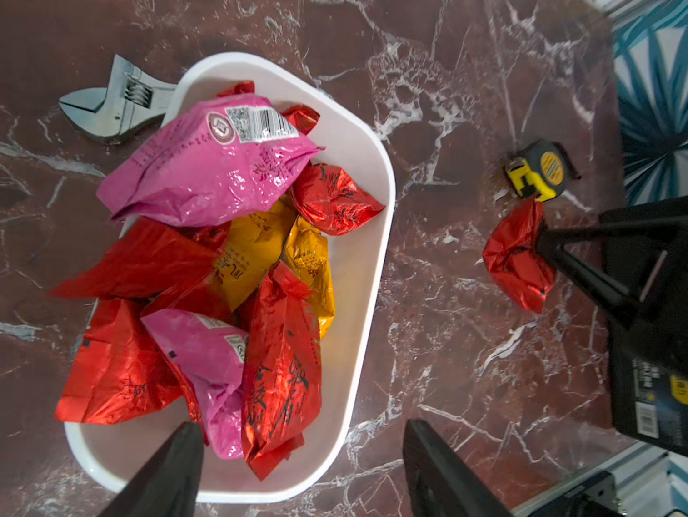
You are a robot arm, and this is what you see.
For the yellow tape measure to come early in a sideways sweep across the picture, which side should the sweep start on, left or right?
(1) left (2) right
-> (2)
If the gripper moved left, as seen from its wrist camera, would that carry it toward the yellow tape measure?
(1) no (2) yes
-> (1)
